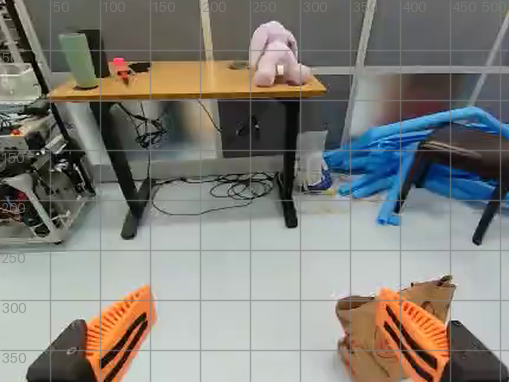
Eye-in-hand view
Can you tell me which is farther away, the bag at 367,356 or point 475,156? Looking at the bag at 367,356 and point 475,156, the one further back is point 475,156.
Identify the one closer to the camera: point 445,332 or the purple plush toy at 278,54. Of point 445,332 and the purple plush toy at 278,54, nearest the camera position is point 445,332.
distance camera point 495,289 Along the camera's viewing axis, point 495,289 is 1.17m out.
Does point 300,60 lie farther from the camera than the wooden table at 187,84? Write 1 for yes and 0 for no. 1
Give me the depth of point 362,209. In camera coordinates, point 362,209 has a depth of 1.68m.
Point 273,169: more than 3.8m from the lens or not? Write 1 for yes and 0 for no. 0
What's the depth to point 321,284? The distance from the camera to point 321,284 is 1.21m.
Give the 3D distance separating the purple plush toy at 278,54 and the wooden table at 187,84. The distance separating the purple plush toy at 278,54 and the wooden table at 187,84 is roughly 0.39m.
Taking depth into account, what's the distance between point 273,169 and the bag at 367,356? In the real scene, point 273,169 and the bag at 367,356 are separated by 1.45m, point to point.
